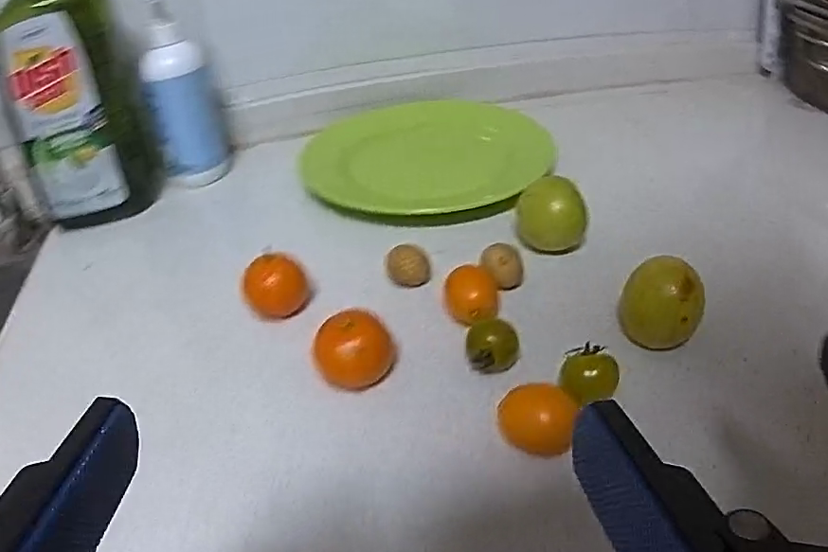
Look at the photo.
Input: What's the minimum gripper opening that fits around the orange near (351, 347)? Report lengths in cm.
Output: 4.0cm.
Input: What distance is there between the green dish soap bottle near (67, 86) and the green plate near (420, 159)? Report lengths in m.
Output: 0.310m.
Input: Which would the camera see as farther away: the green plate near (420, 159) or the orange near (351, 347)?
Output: The green plate.
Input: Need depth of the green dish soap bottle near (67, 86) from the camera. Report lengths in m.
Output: 0.424m.
